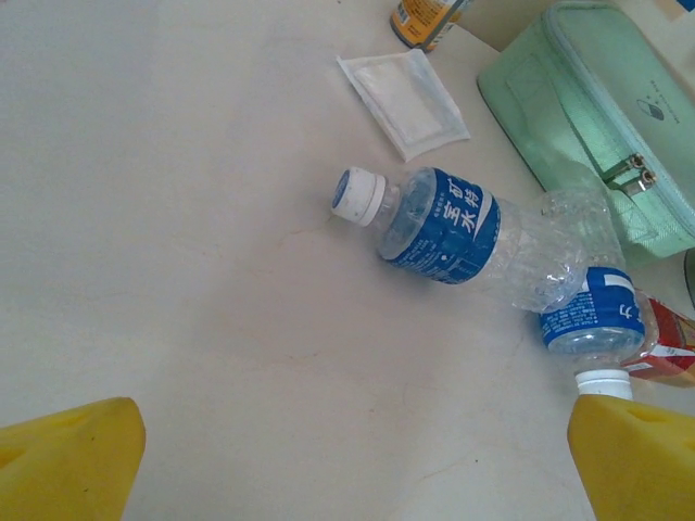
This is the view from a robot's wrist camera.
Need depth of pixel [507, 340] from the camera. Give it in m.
around 0.300 m
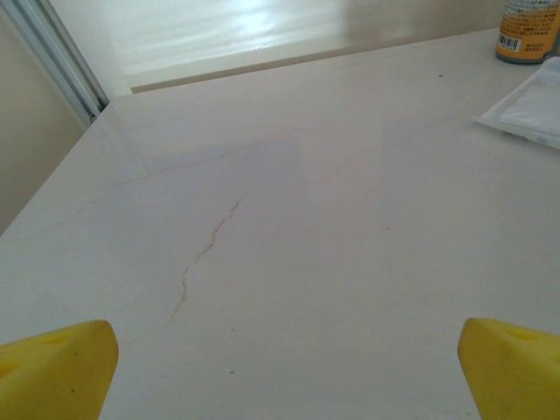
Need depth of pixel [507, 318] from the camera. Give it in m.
around 0.154 m
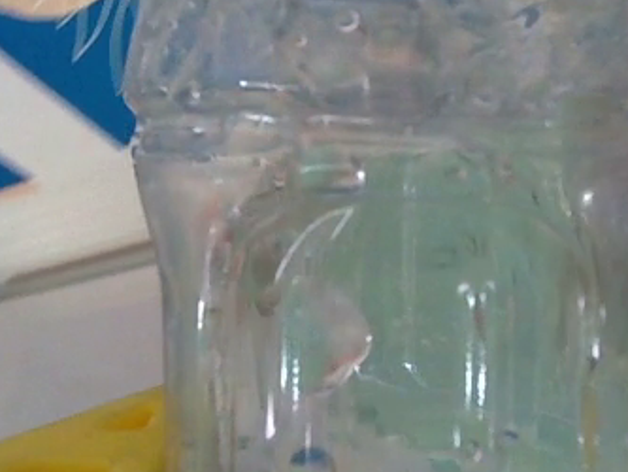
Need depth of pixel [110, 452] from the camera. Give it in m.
around 0.080 m
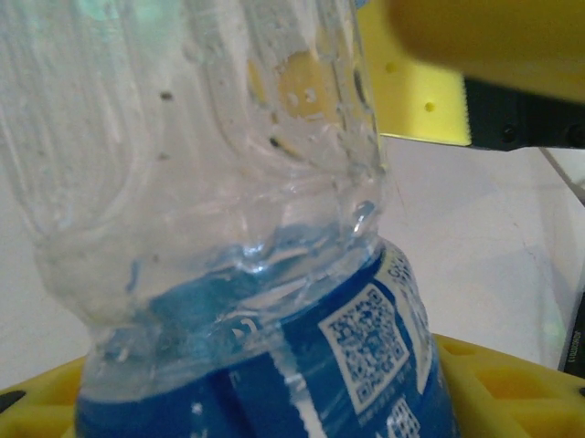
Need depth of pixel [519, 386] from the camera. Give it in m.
around 0.070 m
